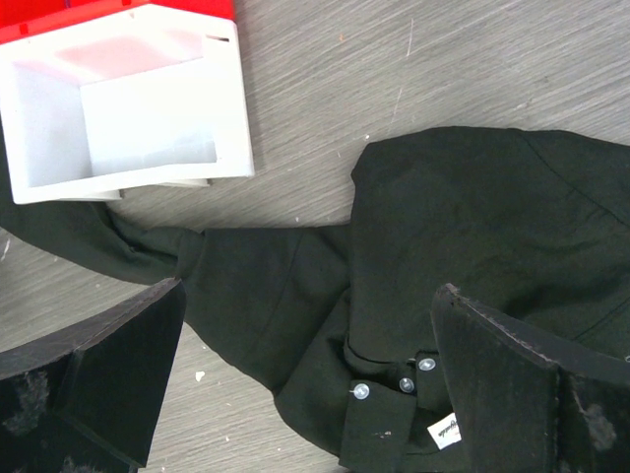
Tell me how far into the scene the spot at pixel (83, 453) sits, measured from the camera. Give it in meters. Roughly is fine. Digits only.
0.09

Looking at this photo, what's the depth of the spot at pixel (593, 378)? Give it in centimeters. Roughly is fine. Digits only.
7

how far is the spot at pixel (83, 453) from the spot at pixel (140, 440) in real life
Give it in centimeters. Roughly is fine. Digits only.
3

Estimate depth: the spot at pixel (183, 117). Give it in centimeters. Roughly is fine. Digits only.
37

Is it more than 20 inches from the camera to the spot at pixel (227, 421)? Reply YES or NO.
NO

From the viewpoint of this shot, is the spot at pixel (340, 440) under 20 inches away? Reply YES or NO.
YES

